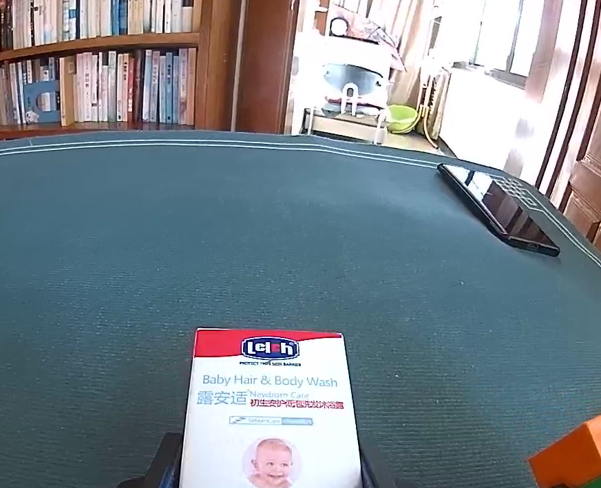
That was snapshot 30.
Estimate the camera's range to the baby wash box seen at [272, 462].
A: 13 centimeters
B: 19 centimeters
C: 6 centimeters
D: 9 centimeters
D
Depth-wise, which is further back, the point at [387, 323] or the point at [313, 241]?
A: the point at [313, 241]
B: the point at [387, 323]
A
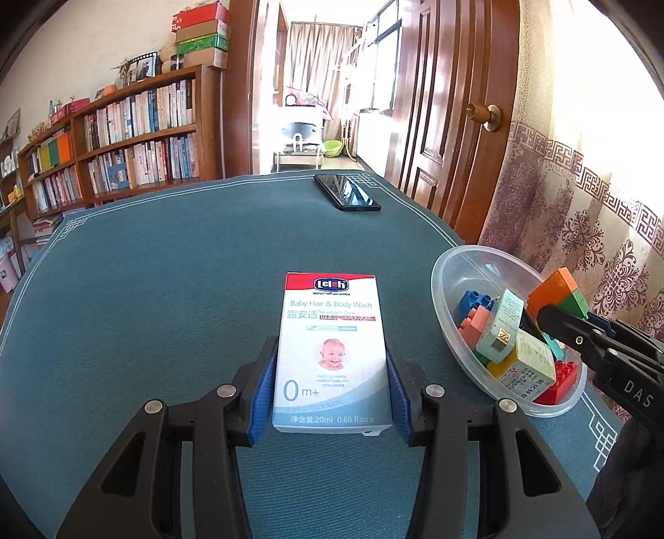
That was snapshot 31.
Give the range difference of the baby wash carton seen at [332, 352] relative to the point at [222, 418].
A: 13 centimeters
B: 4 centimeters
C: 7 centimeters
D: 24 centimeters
B
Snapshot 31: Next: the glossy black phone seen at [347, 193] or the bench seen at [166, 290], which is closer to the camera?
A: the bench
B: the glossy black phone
A
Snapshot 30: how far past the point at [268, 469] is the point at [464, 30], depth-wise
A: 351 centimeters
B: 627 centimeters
A
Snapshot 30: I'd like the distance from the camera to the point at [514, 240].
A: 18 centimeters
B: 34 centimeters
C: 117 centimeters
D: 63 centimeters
B
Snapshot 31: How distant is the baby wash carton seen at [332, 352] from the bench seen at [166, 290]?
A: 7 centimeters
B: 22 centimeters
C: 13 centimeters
B
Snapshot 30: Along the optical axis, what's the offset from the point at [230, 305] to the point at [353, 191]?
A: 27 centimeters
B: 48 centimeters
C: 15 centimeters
C
